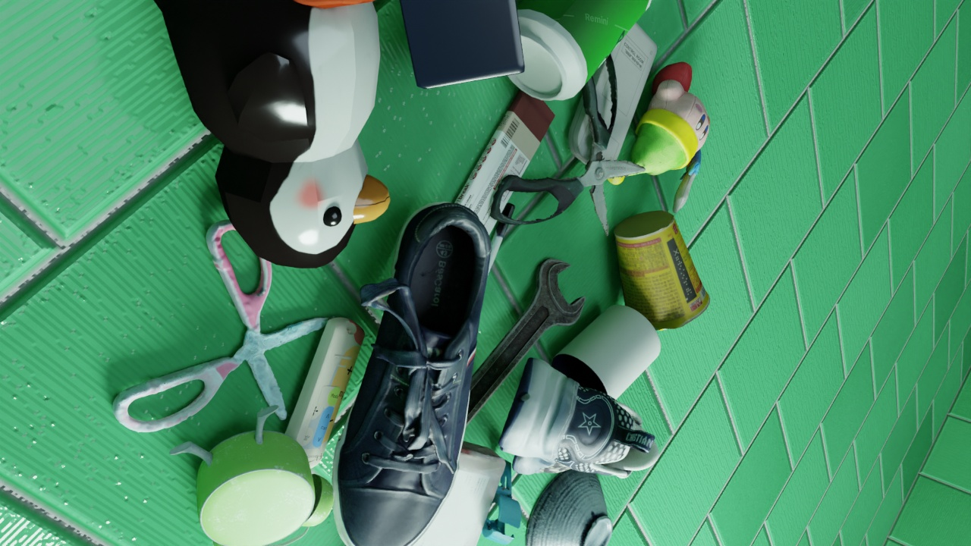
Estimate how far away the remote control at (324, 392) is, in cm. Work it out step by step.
Opposite edges: (351, 320), (303, 448)
Real size across the view ≈ 11.0 cm
Size in pixels = √((351 − 303)² + (448 − 320)²) = 137 px
Focal length ≈ 700 px
Depth = focal length × real size ÷ size in pixels = 700 × 11.0 ÷ 137 = 56.2 cm
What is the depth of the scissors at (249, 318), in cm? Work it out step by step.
Opposite edges: (231, 223), (119, 423)
Real size across the view ≈ 16.4 cm
Size in pixels = √((231 − 119)² + (423 − 223)²) = 229 px
Depth = focal length × real size ÷ size in pixels = 700 × 16.4 ÷ 229 = 50.1 cm
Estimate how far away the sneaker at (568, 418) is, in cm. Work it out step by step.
Opposite edges: (499, 445), (657, 445)
Real size across the view ≈ 15.4 cm
Size in pixels = 657 − 499 = 158 px
Depth = focal length × real size ÷ size in pixels = 700 × 15.4 ÷ 158 = 68.2 cm
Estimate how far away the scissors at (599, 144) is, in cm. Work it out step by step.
Opposite edges: (616, 71), (490, 216)
Real size across the view ≈ 18.5 cm
Size in pixels = √((616 − 490)² + (216 − 71)²) = 192 px
Depth = focal length × real size ÷ size in pixels = 700 × 18.5 ÷ 192 = 67.4 cm
